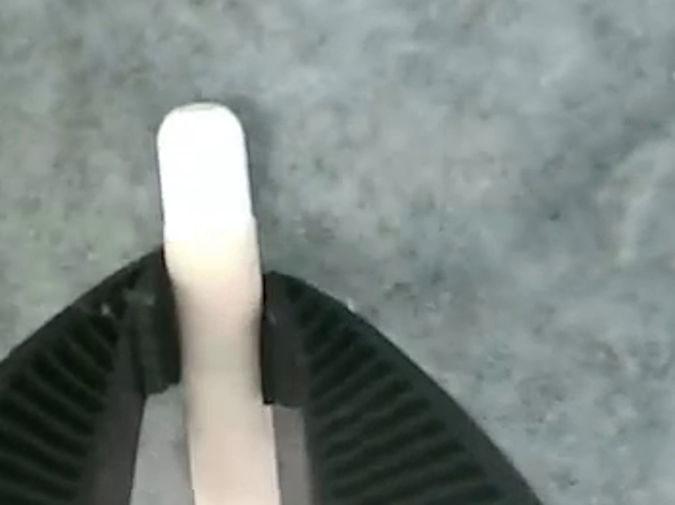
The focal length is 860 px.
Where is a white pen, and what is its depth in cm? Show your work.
Pixel: (208, 200)
Edges: (183, 363), (258, 355)
Apparent size = √((258 − 183)² + (363 − 355)²) = 75 px
Physical size ≈ 1.0 cm
Depth = focal length × physical size ÷ apparent size = 860 × 1.0 ÷ 75 = 11.5 cm
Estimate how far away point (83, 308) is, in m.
0.112
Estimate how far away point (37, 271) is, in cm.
12.0
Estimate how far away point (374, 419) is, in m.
0.097
